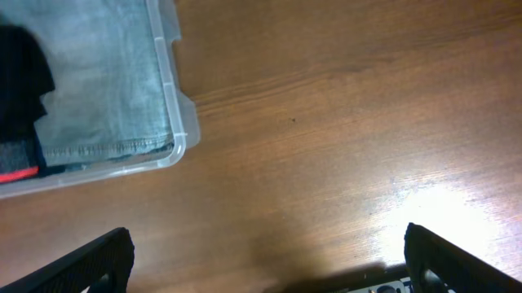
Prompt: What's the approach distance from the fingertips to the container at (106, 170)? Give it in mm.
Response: Around 198 mm forward.

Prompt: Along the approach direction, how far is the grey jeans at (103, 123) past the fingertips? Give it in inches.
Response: 9.2 in in the pointing direction.

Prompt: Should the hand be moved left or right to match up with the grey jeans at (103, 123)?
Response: Confirmed: left.

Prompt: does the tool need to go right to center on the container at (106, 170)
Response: No

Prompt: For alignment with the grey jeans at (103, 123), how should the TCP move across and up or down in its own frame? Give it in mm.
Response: Shift 192 mm left and 38 mm down.

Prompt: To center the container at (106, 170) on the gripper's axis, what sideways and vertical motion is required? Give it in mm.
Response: Move the gripper 181 mm left and 85 mm down.

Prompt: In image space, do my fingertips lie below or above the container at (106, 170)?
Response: In the photo, the fingertips are below the container at (106, 170).

